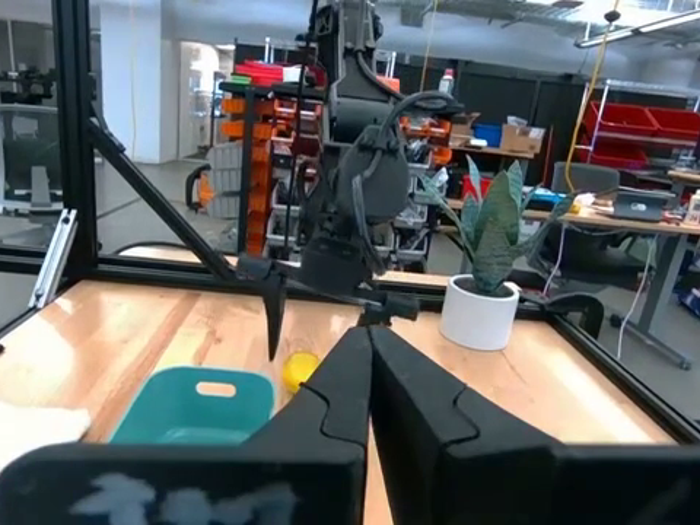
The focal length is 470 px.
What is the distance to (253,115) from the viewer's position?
2.420m

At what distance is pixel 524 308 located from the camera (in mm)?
756

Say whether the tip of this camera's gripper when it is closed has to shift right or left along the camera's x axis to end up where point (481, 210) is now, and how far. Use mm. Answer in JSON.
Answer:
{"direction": "right", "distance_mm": 153}

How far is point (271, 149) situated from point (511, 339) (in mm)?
1989

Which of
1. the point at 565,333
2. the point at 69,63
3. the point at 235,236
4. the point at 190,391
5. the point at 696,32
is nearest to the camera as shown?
the point at 190,391

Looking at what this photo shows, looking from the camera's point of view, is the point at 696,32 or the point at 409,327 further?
the point at 696,32

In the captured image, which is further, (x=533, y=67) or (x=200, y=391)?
(x=533, y=67)

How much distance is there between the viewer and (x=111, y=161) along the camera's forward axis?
0.636 meters

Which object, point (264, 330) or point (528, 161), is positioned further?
point (528, 161)

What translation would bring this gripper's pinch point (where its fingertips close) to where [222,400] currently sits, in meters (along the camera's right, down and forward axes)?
(-0.114, 0.100, 0.291)

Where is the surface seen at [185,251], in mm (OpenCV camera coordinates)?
(-287, -19, 808)

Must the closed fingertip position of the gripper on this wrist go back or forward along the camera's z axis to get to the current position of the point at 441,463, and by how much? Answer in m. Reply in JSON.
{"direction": "back", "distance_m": 0.050}

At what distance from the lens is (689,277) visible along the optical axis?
3565 mm

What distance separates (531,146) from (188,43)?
11.200 feet

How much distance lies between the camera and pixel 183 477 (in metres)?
0.034

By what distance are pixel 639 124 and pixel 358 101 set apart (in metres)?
4.199

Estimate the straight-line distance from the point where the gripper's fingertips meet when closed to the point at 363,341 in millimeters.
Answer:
16

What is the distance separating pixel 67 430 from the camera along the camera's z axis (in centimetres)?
36.4

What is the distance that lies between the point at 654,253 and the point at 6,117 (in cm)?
403.3

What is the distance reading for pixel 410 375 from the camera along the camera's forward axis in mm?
78

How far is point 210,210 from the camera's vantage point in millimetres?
2709

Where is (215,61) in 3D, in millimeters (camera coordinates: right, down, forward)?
(-1383, -2045, 4740)

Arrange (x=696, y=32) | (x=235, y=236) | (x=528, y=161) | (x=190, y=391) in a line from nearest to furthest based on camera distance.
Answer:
(x=190, y=391), (x=235, y=236), (x=528, y=161), (x=696, y=32)

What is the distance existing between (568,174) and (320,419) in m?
2.846

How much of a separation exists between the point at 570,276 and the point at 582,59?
8.969 feet

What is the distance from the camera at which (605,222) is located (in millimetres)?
2314

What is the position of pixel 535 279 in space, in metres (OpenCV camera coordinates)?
(1.058, 0.097, 2.774)
